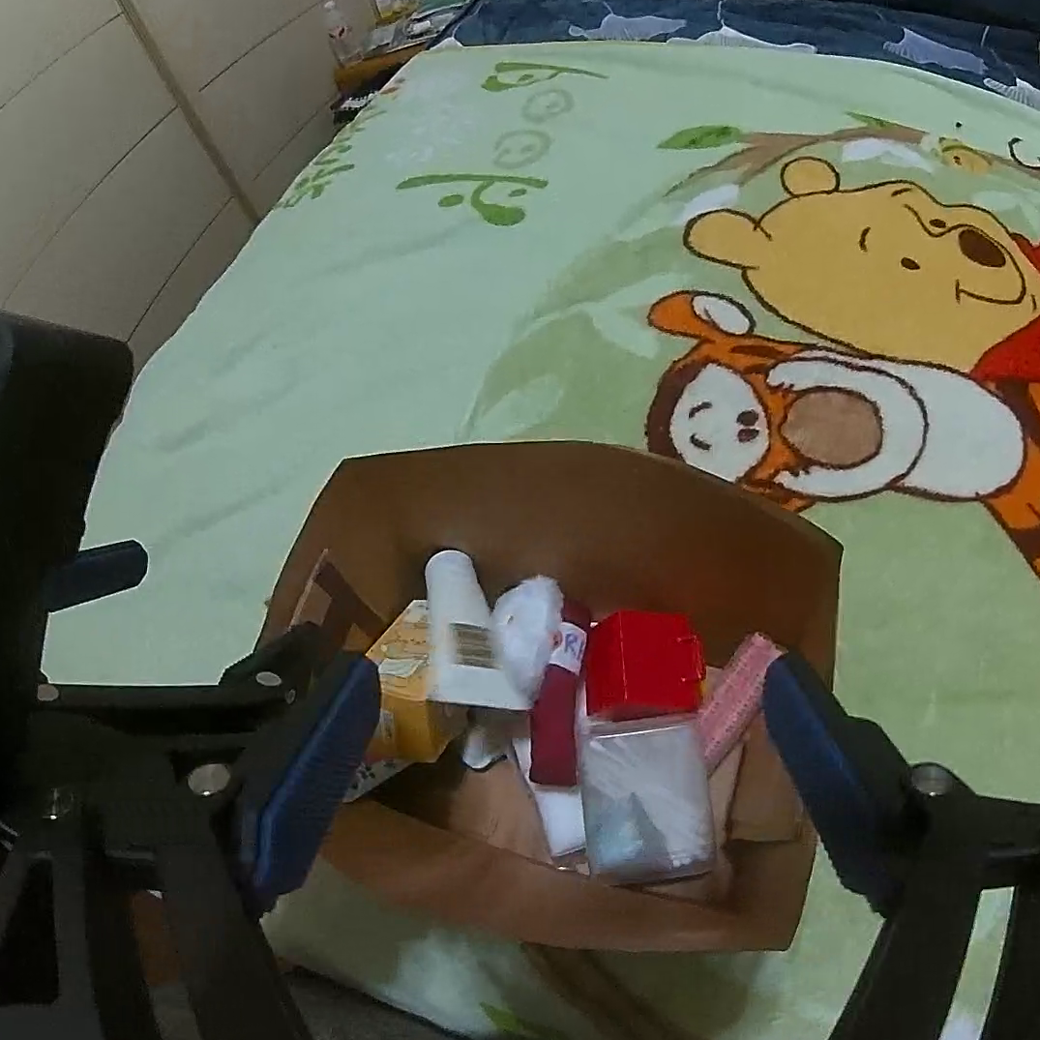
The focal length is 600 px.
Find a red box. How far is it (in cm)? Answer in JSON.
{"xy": [641, 656], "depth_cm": 27.8}
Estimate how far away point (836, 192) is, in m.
0.492
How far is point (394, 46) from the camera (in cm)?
124.4
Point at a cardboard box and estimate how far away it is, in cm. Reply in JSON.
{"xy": [620, 525], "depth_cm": 26.8}
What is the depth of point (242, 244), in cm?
120.3
